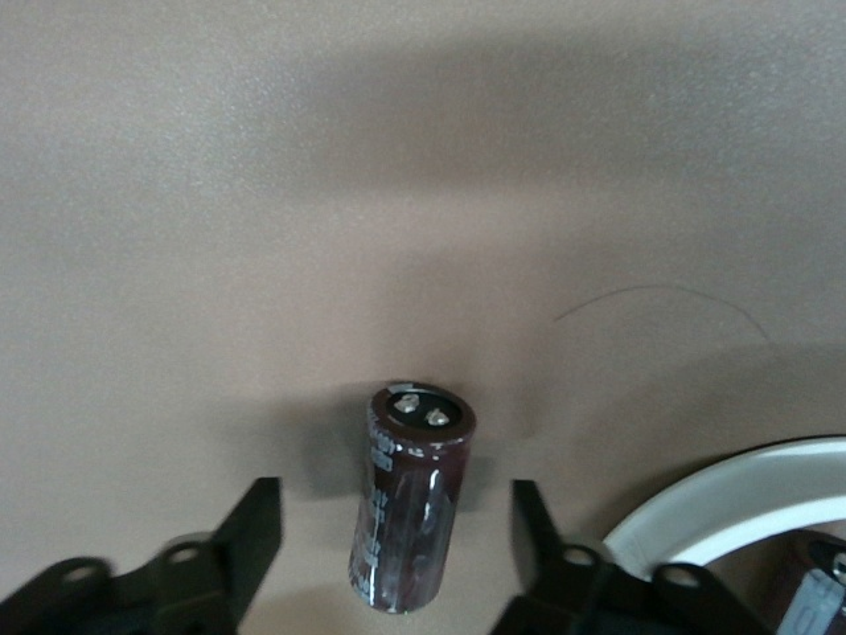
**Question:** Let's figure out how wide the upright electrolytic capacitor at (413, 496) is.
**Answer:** 2.6 cm

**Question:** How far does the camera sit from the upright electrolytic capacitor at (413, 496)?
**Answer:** 13.3 cm

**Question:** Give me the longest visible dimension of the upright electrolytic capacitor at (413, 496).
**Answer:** 6.7 cm

